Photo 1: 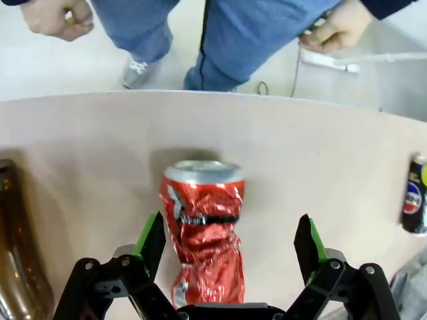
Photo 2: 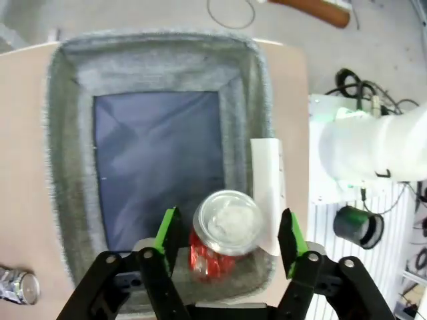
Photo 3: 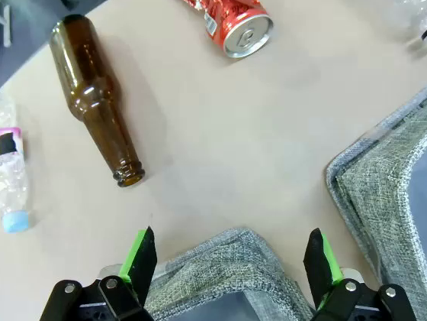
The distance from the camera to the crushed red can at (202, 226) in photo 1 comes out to 12.9cm.
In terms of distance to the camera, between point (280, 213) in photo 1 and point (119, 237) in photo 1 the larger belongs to point (280, 213) in photo 1.
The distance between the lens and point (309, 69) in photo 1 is 94.9cm.
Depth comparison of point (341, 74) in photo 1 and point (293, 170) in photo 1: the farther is point (341, 74) in photo 1.
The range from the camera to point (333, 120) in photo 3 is 21.3cm.
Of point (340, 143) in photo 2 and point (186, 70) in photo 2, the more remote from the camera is point (340, 143) in photo 2.
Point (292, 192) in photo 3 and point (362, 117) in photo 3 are 9.0cm apart.
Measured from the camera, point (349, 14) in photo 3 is 22.3cm away.
